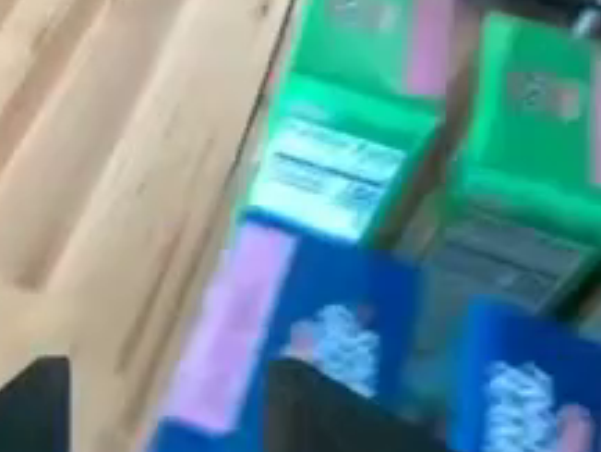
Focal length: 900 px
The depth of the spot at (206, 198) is 43.8 cm.
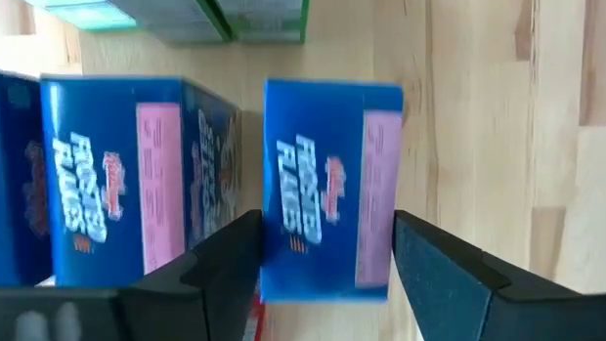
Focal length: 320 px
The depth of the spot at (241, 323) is 8.2 cm.
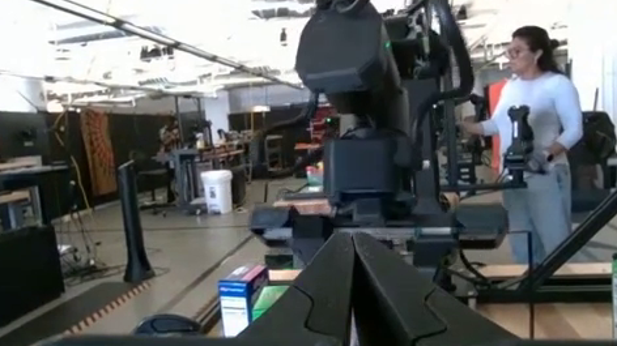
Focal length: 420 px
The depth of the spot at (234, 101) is 571.8 cm.
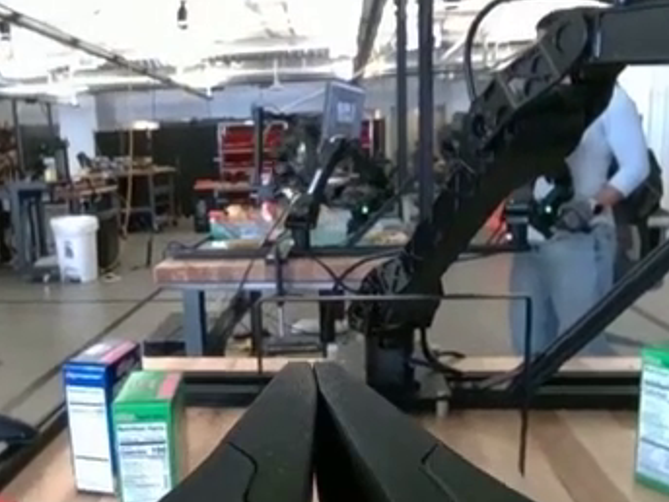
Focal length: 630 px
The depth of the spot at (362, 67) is 500.5 cm.
